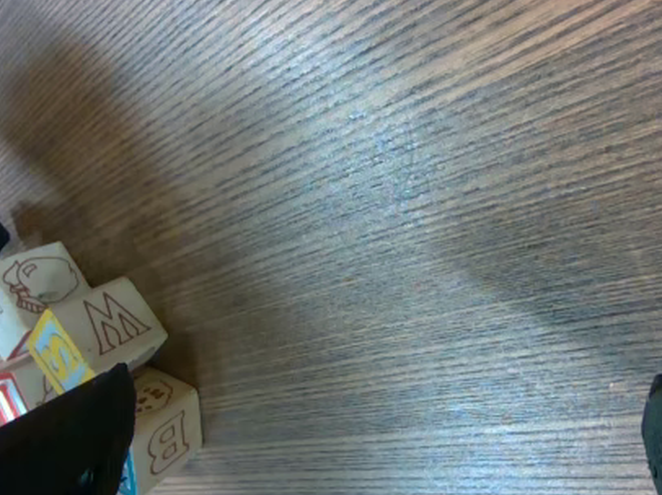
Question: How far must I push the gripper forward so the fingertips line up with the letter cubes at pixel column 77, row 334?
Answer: Around 0.068 metres to go.

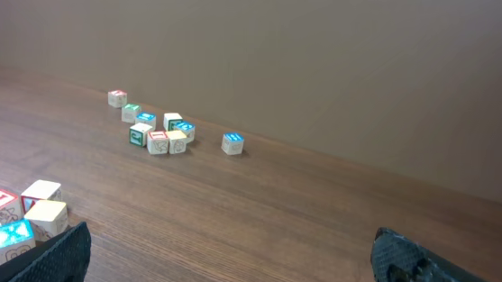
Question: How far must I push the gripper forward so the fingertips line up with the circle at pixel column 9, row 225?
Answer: Around 0.143 metres to go.

